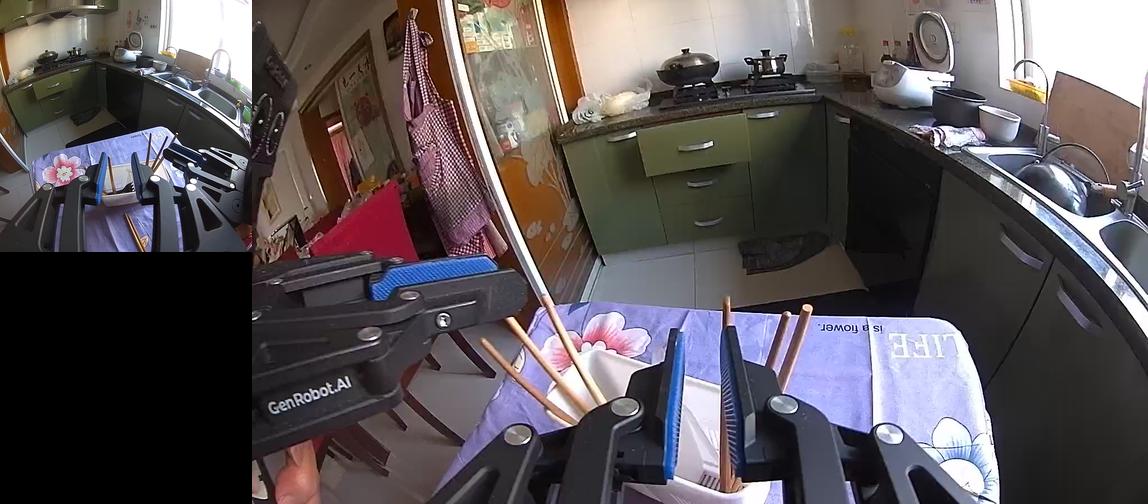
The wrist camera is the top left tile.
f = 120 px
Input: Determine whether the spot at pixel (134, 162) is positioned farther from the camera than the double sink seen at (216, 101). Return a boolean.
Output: false
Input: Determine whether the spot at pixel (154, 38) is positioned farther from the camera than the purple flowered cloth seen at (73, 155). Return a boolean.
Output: true
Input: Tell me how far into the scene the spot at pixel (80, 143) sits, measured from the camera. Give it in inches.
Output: 53 inches
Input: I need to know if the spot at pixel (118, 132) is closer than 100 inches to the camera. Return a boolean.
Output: true
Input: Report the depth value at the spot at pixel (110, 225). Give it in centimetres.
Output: 25 centimetres
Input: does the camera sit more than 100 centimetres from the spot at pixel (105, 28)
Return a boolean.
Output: true
